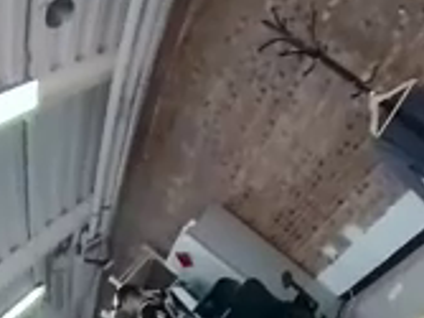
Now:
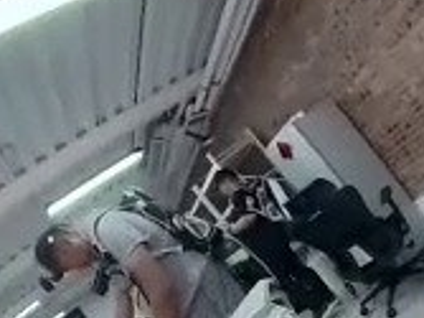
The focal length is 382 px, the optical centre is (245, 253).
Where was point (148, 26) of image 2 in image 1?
[32, 164]
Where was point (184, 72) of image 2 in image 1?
[73, 202]
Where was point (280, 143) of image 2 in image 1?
[178, 253]
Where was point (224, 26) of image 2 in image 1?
[105, 153]
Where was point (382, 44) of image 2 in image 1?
[252, 144]
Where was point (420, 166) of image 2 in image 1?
[312, 245]
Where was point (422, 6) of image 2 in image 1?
[280, 104]
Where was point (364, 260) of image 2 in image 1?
out of view
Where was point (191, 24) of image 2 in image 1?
[74, 155]
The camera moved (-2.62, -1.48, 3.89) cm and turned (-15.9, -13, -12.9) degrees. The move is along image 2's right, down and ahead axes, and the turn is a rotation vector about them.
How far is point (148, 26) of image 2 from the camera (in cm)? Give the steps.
In image 1: (32, 164)
Lens distortion: too large to triangulate
Depth by eye ≈ 292.0 cm
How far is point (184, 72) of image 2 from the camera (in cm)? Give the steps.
In image 1: (73, 202)
Lens distortion: too large to triangulate
Depth by eye ≈ 406.0 cm
